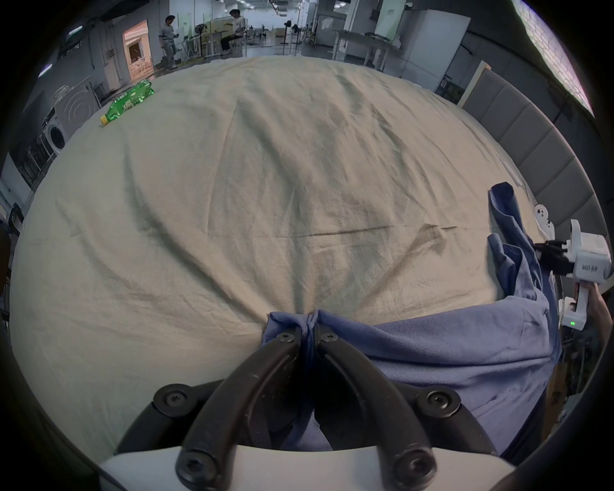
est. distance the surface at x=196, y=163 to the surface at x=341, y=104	0.212 metres.
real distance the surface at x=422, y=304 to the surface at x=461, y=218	0.111 metres.
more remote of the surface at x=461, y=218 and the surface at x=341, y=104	The surface at x=341, y=104.
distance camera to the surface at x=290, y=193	0.128 metres.
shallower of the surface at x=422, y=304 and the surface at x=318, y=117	The surface at x=422, y=304.
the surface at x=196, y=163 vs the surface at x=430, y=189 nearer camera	The surface at x=196, y=163.
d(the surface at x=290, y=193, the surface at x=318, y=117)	0.125 metres.
